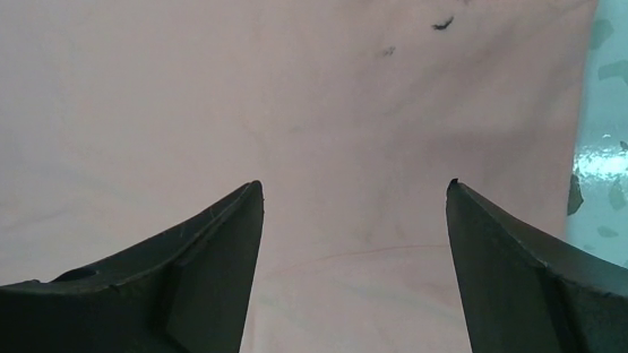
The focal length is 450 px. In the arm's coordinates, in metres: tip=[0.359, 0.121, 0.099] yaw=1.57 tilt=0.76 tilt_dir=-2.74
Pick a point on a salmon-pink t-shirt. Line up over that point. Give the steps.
Salmon-pink t-shirt: pixel (352, 36)
Spot straight below the gripper: (414, 145)
Offset right in the image ≈ -0.033 m
Offset up in the image ≈ 0.055 m
Image right, in the arm's axes = (cos(yaw), sin(yaw)) = (cos(1.57), sin(1.57)) = (0.001, 1.000)
Image up, in the arm's axes = (-sin(yaw), cos(yaw)) = (-1.000, 0.001)
Move = offset right × image right + offset up × image up = -0.033 × (0.001, 1.000) + 0.055 × (-1.000, 0.001) = (-0.055, -0.033) m
New position = tip + move = (0.359, 0.121) + (-0.055, -0.033) = (0.304, 0.088) m
Length of the move = √((-0.055)² + (-0.033)²) = 0.064 m
Lined up already (within 0.02 m)? 0.064 ≥ 0.02, so no
